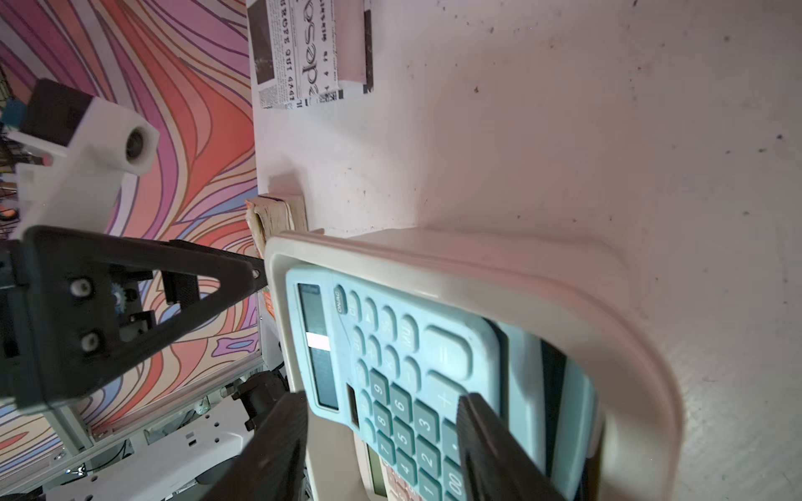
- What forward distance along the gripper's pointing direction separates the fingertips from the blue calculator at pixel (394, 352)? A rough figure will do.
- 5 cm
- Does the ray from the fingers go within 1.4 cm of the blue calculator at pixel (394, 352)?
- no
